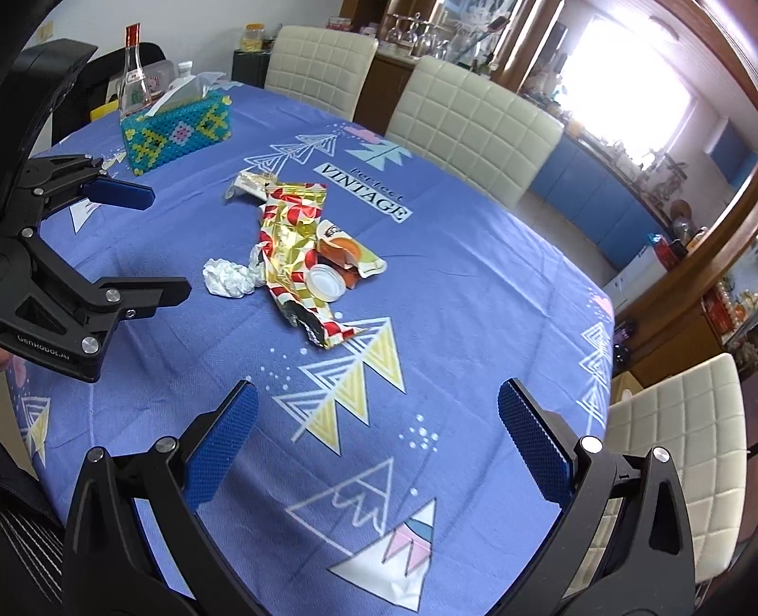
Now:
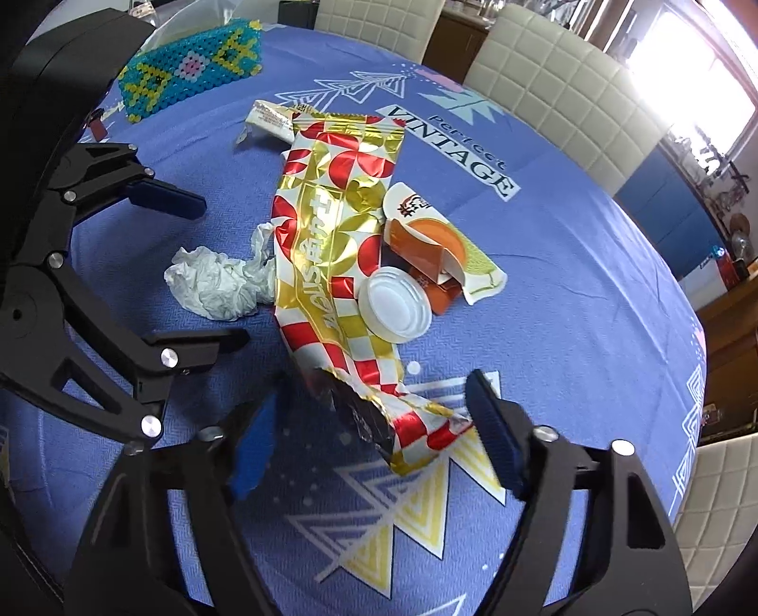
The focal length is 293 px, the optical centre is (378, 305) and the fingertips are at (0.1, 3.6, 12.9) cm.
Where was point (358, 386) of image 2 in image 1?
[307, 310]
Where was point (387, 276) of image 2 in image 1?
[320, 269]
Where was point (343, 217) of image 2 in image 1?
[296, 241]
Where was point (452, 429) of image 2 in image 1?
[354, 331]
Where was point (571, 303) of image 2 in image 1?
[445, 280]
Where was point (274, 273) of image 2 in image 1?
[264, 268]
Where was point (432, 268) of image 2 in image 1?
[342, 262]
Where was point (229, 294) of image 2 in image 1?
[240, 280]
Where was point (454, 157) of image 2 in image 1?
[365, 198]
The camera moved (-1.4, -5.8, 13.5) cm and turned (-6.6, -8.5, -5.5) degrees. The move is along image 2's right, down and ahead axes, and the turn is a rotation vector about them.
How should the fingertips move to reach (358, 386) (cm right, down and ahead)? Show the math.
Match in image 1: (307, 310)
Lens distortion: small
With the camera's turn undone = (307, 310) rotated by (6.6, 8.5, 5.5) degrees = (353, 272)
Parallax in y = 272 − 386 = -114 px
Pixels from centre = 272 − 305 = -33 px
Depth = (focal length × move down − pixels from centre × move ahead) / parallax = (293 × (-5.8) − (-33) × 13.5) / (-114) = (-1699.4 − (-445.5)) / (-114) = -1253.9 / (-114) = 11.0 cm
Right of the camera ≈ -0.8 cm
Down from the camera ≈ 3.2 cm
From the fingertips = (right, down, depth) − fingertips = (-0.8, 3.2, 11.0) − (0.1, 3.6, 12.9) = (-0.9, -0.4, -1.9) cm
Is that point where the fingertips would close? yes
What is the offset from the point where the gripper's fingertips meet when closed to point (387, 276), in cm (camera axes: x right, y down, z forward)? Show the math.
Match in image 1: (320, 269)
Lens distortion: small
With the camera's turn undone = (320, 269) rotated by (6.6, 8.5, 5.5) degrees = (369, 232)
Parallax in y = 232 − 276 = -44 px
Pixels from centre = 232 − 305 = -73 px
Depth = (focal length × move down − pixels from centre × move ahead) / parallax = (293 × (-5.8) − (-73) × 13.5) / (-44) = (-1699.4 − (-985.5)) / (-44) = -713.9 / (-44) = 16.2 cm
Right of the camera = (x − centre x) × depth / focal length = (387 − 378) × 16.2 / 293 = 0.5 cm
Down from the camera = (y − centre y) × depth / focal length = (276 − 305) × 16.2 / 293 = -1.6 cm
From the fingertips = (right, down, depth) − fingertips = (0.5, -1.6, 16.2) − (0.1, 3.6, 12.9) = (0.4, -5.2, 3.3) cm
Is that point where the fingertips would close? no
